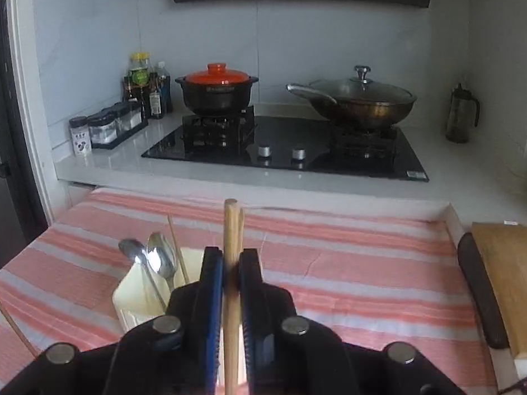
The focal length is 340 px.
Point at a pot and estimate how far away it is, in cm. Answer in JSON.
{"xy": [220, 90], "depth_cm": 94.7}
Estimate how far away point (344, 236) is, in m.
0.650
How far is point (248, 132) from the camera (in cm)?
106.2
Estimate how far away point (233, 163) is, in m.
0.866
